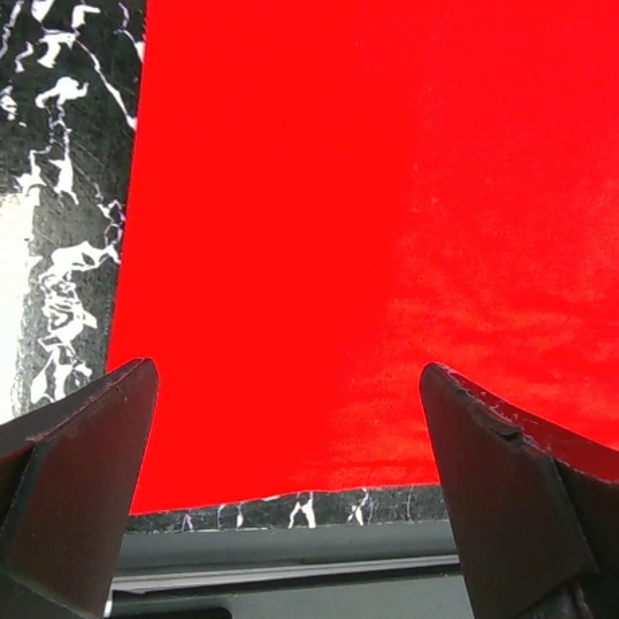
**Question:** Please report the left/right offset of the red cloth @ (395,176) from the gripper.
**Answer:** 5.8 centimetres to the right.

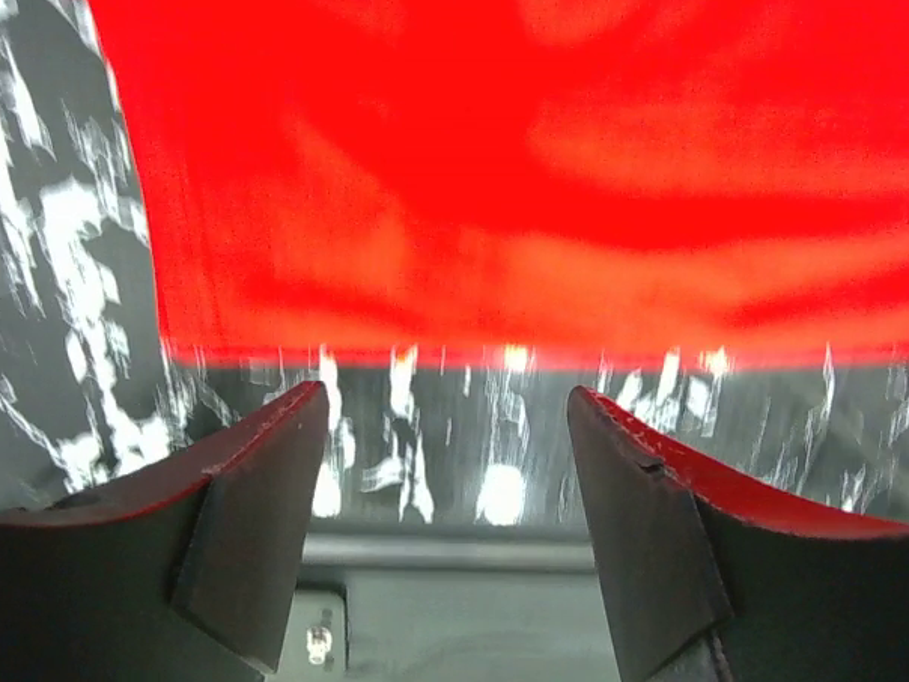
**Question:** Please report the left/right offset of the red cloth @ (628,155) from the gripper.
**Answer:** 6.8 centimetres to the right.

